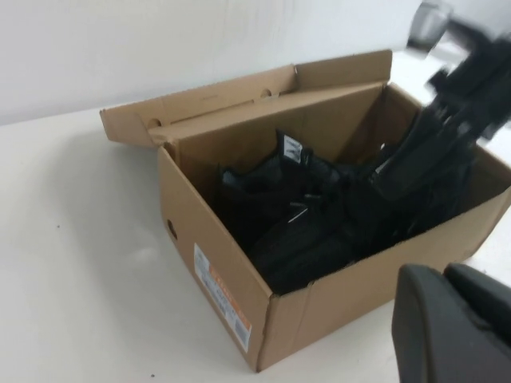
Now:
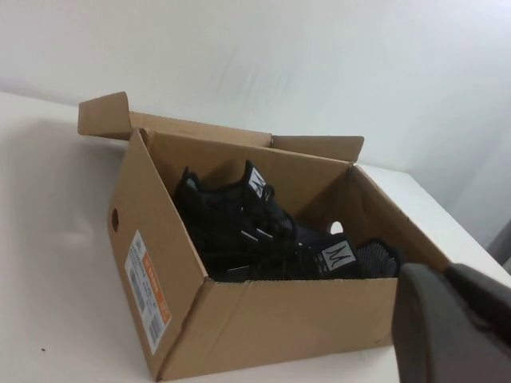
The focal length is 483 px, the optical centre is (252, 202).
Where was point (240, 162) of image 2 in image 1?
[270, 131]
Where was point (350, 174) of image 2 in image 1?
[385, 95]
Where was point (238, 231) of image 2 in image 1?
[287, 204]
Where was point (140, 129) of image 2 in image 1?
[164, 144]
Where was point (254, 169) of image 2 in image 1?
[286, 137]
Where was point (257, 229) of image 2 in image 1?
[305, 195]
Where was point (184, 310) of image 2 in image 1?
[261, 322]
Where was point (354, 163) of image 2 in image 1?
[388, 82]
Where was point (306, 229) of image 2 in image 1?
[354, 171]
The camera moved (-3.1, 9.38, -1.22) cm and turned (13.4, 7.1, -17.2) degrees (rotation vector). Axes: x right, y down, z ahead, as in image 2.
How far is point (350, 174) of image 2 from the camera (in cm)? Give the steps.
Match in image 1: (385, 95)
Lens distortion: small
Without the rotation = (385, 95) rotated by (-13.4, -7.1, 17.2) degrees = (329, 243)
Parallax in y = 243 - 174 = 69 px
Pixels from centre = 243 - 202 = 41 px
Depth = (focal length * move down - pixels from centre * move ahead) / parallax = (483 * 9.38 - 41 * (-1.22)) / 69 = (4530.54 - (-50.02)) / 69 = 4580.56 / 69 = 66.4 cm
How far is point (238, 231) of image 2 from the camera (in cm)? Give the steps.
Match in image 1: (287, 204)
Lens distortion: small
Without the rotation = (287, 204) rotated by (-13.4, -7.1, 17.2) degrees = (208, 319)
Parallax in y = 319 - 231 = 88 px
Pixels from centre = 319 - 202 = 117 px
Depth = (focal length * move down - pixels from centre * move ahead) / parallax = (483 * 9.38 - 117 * (-1.22)) / 88 = (4530.54 - (-142.74)) / 88 = 4673.28 / 88 = 53.1 cm
